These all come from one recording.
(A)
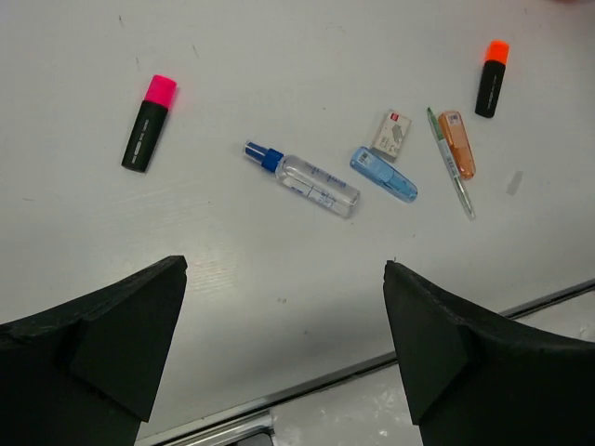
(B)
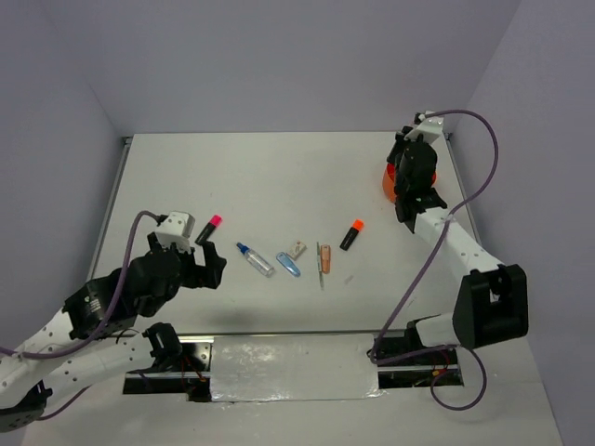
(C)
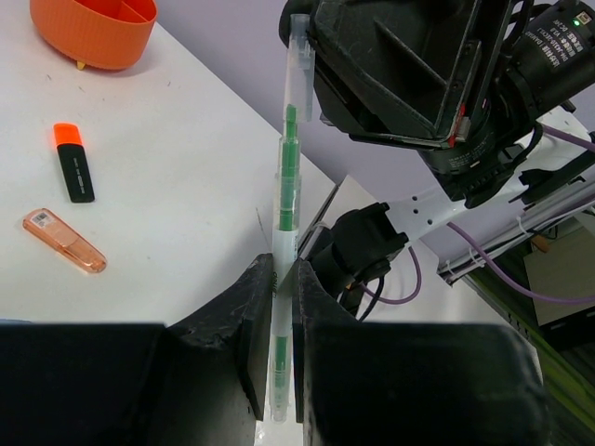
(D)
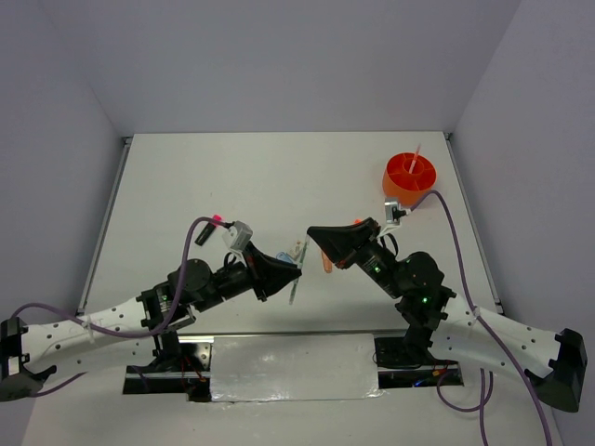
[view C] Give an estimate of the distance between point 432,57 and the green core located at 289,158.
3.6 in.
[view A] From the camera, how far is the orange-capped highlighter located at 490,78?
17.9 in.
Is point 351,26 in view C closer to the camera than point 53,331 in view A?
No.
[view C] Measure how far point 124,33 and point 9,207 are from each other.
10.9 in.
